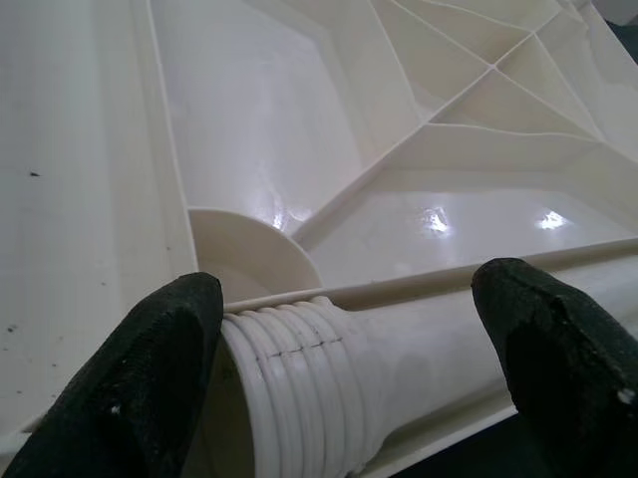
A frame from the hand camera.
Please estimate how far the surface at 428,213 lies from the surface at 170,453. 14.4 cm
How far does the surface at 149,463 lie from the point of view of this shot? 6.4 cm
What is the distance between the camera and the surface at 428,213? 18.3 cm
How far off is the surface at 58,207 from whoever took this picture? 11.8 cm
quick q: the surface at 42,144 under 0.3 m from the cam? Yes
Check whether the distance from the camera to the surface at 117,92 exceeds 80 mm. Yes
